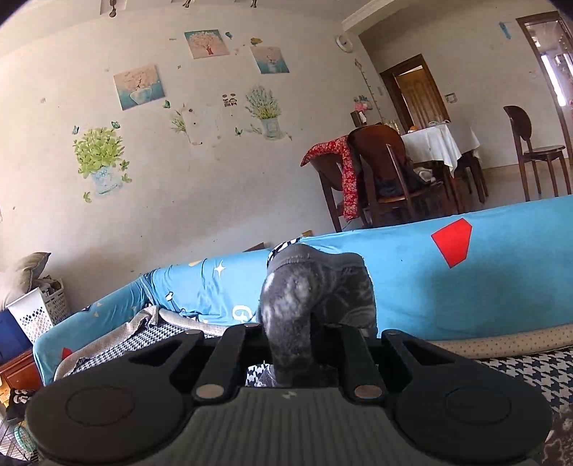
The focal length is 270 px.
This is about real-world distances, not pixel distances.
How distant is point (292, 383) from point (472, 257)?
31.5 cm

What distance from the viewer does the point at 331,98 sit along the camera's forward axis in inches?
89.99

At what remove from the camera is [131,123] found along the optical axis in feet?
4.447

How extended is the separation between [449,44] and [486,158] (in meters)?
1.692

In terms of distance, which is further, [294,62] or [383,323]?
[294,62]

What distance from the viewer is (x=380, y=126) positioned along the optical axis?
1.268 meters

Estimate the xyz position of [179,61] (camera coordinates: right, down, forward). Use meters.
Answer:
(-0.754, -1.223, 1.518)

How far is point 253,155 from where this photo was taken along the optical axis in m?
1.793

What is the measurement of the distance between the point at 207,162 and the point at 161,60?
867 millimetres

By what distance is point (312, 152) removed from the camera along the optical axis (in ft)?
5.289

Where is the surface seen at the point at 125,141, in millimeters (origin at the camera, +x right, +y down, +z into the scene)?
(-956, -563, 1337)

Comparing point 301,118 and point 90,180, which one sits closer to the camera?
point 90,180

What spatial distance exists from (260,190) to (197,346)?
175.1 centimetres

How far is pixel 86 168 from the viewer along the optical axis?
1.198m

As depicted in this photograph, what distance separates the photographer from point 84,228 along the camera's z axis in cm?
118.3

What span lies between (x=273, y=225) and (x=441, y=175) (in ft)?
3.829

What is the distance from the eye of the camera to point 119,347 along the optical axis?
723 millimetres

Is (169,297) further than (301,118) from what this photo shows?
No

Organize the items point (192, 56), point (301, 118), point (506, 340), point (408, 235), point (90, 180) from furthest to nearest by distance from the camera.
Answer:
point (301, 118)
point (192, 56)
point (90, 180)
point (408, 235)
point (506, 340)

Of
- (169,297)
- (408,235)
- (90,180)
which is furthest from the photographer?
(90,180)

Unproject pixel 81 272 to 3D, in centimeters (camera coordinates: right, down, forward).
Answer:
(-112.6, 19.5, 115.4)

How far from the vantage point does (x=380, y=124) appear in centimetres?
126.6

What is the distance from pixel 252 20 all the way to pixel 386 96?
6.020ft
